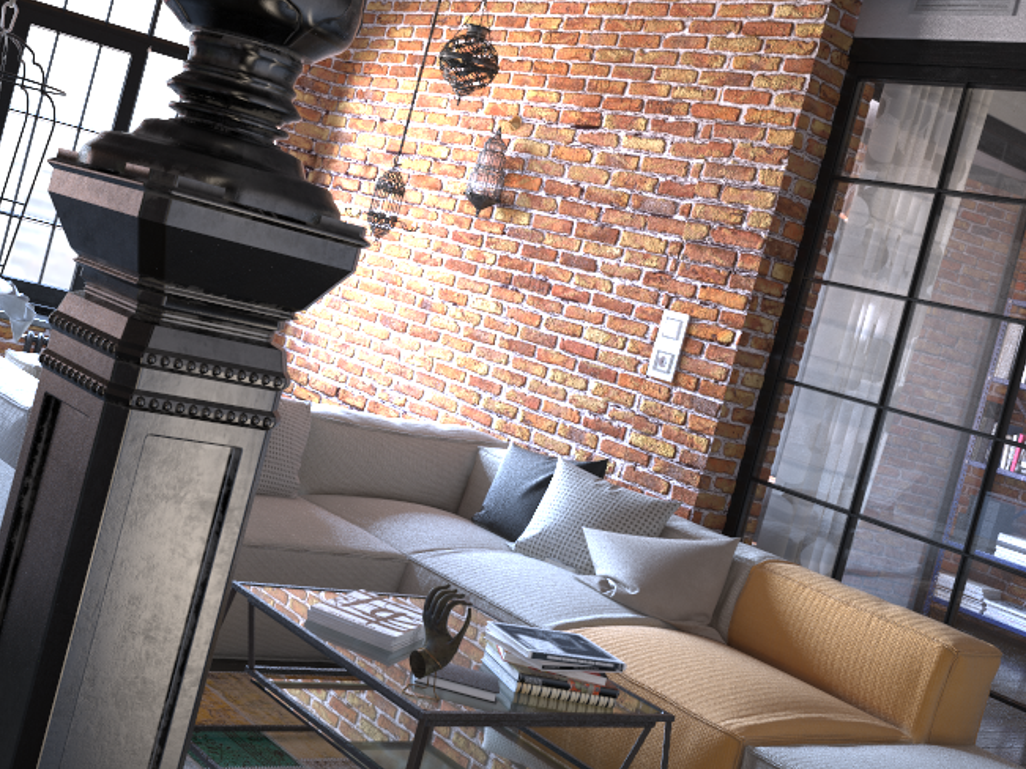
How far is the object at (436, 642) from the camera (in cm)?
285.9
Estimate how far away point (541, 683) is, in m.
3.162
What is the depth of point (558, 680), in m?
3.163
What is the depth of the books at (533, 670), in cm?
319.7
